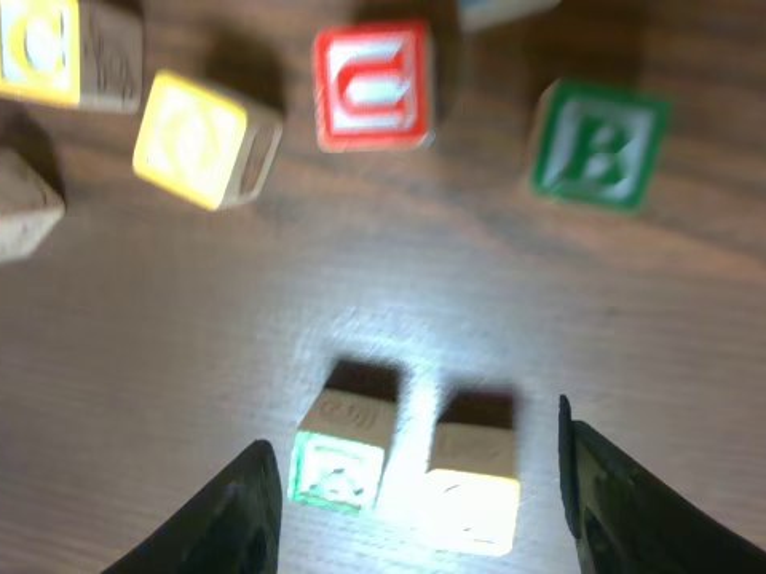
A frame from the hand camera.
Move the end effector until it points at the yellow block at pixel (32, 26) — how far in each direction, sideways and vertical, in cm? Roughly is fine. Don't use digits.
left: eleven centimetres, up: eight centimetres

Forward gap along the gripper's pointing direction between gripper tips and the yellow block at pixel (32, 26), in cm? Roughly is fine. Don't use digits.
nine centimetres

